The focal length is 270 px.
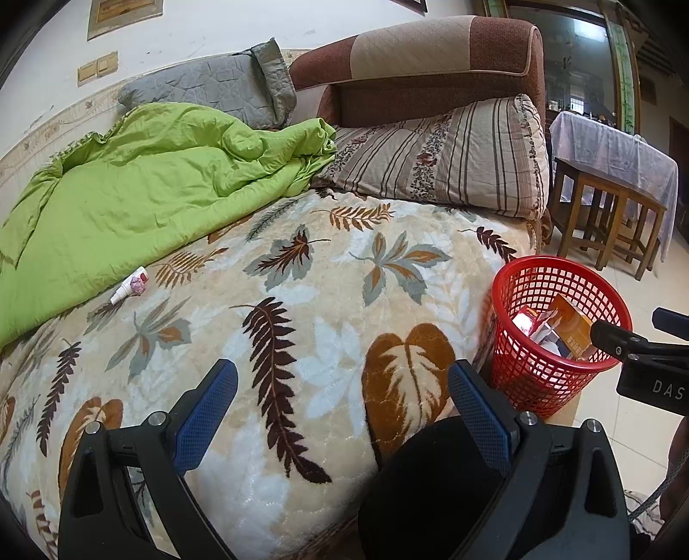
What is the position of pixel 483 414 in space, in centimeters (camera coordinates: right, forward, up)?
(4.8, 7.4, -4.4)

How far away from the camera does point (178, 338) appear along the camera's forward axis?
0.964ft

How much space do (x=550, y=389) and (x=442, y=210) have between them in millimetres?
383

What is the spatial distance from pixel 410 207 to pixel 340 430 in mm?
462

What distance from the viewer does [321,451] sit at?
18.2 centimetres

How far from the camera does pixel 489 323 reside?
0.933ft

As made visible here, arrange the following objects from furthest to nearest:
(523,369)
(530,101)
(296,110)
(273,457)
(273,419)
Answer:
(296,110)
(530,101)
(523,369)
(273,419)
(273,457)

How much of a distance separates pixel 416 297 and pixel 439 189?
0.311 m

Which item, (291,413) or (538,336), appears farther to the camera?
(538,336)

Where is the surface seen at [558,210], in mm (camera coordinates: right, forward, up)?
(1124, 998, 397)

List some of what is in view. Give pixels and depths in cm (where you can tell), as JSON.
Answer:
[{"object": "grey pillow", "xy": [215, 86], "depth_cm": 64.1}, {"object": "striped pillow", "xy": [452, 160], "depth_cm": 49.2}, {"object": "leaf-patterned blanket", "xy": [302, 276], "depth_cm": 37.3}, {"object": "brown headboard", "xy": [431, 56]}, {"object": "pink crumpled scrap", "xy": [138, 287], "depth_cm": 38.4}, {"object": "basket", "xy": [556, 328], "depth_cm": 29.2}]

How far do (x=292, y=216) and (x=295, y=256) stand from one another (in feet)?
0.569

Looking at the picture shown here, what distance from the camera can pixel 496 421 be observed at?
0.066 metres

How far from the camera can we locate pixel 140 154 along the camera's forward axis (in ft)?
1.784

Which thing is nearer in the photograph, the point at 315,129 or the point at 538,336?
the point at 538,336

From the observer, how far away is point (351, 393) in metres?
0.219

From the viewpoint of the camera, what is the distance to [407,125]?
0.691 metres

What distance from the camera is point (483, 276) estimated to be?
1.088ft
